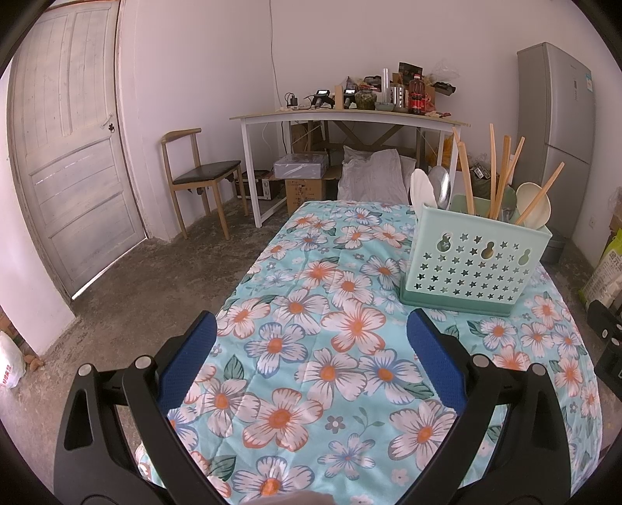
**Question:** Let me check the distance from the flowered tablecloth at (311, 350) to the point at (183, 348).
**Answer:** Approx. 19.1 centimetres.

**Question:** Let me check the distance from the white desk at (350, 115) to the mint-green utensil caddy at (476, 264).
**Answer:** Approx. 98.0 centimetres.

**Question:** Let me check the distance from the point at (127, 258) to the chair at (198, 179).
**Answer:** Approx. 78.2 centimetres.

**Question:** Let me check the distance from the point at (451, 220) to the point at (362, 73).
**Answer:** Approx. 226.9 centimetres.

**Question:** Let me check the distance from the point at (334, 240) to the point at (295, 183).
**Answer:** Approx. 108.6 centimetres.

**Question:** closer to camera: the point at (436, 187) or the chair at (198, 179)?
**Answer:** The point at (436, 187).

**Question:** Camera distance of the flowered tablecloth at (311, 350)?
**Answer:** Approx. 24.1 centimetres.

**Question:** Report the depth value at the mint-green utensil caddy at (476, 264).
**Answer:** Approx. 23.9 centimetres.

